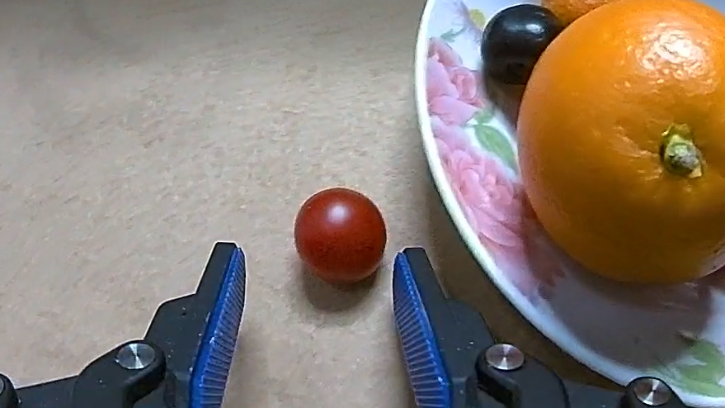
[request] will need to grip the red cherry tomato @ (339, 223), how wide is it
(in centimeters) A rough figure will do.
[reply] The red cherry tomato @ (339, 223): about 2 centimeters.
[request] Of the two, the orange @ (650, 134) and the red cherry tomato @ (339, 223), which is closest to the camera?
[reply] The orange is closer to the camera.
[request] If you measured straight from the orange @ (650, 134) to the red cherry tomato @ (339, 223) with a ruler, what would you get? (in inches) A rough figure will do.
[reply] Straight line: 3 inches.
